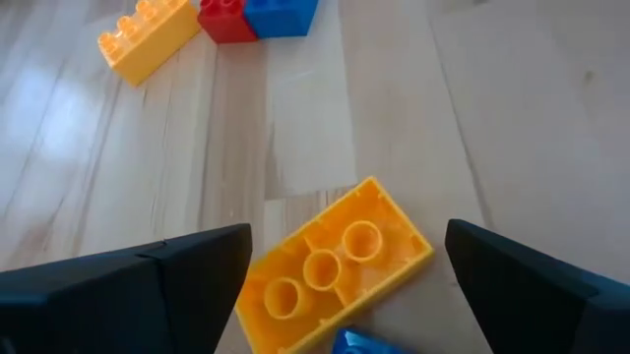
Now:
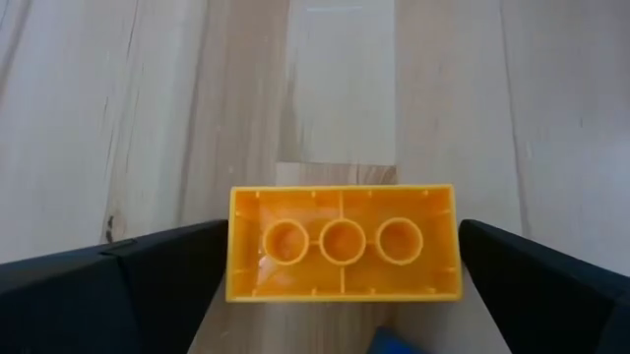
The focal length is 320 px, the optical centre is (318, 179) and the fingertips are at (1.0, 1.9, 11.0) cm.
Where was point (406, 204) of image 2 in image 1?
[356, 210]
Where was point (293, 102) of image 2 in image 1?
[274, 151]
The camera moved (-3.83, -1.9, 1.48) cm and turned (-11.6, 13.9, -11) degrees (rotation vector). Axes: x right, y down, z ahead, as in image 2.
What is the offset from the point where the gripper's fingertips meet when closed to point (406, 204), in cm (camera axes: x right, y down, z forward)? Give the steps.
In image 1: (356, 210)
Lens distortion: small
With the camera's turn undone = (356, 210) rotated by (11.6, -13.9, 11) degrees = (278, 144)
Shift in x = 278 − 406 = -128 px
Pixels from centre = 278 − 318 = -40 px
Depth = (focal length × move right − pixels from centre × move ahead) / shift = (320 × (-3.83) − (-40) × 1.48) / (-128) = (-1225.6 − (-59.2)) / (-128) = -1166.4 / (-128) = 9.1 cm
Right of the camera = (x − centre x) × depth / focal length = (406 − 318) × 9.1 / 320 = 2.5 cm
Down from the camera = (y − centre y) × depth / focal length = (204 − 179) × 9.1 / 320 = 0.7 cm
From the fingertips = (right, down, depth) − fingertips = (2.5, 0.7, 9.1) − (1.0, 1.9, 11.0) = (1.5, -1.2, -1.9) cm
Between the fingers? maybe
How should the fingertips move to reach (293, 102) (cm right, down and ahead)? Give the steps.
In image 1: (274, 151)
Lens distortion: small
With the camera's turn undone = (274, 151) rotated by (11.6, -13.9, 11) degrees = (201, 63)
Shift in x = 201 − 293 = -92 px
Pixels from centre = 201 − 318 = -117 px
Depth = (focal length × move right − pixels from centre × move ahead) / shift = (320 × (-3.83) − (-117) × 1.48) / (-92) = (-1225.6 − (-173.16)) / (-92) = -1052.44 / (-92) = 11.4 cm
Right of the camera = (x − centre x) × depth / focal length = (293 − 318) × 11.4 / 320 = -0.9 cm
Down from the camera = (y − centre y) × depth / focal length = (102 − 179) × 11.4 / 320 = -2.7 cm
From the fingertips = (right, down, depth) − fingertips = (-0.9, -2.7, 11.4) − (1.0, 1.9, 11.0) = (-1.9, -4.6, 0.4) cm
Between the fingers? no
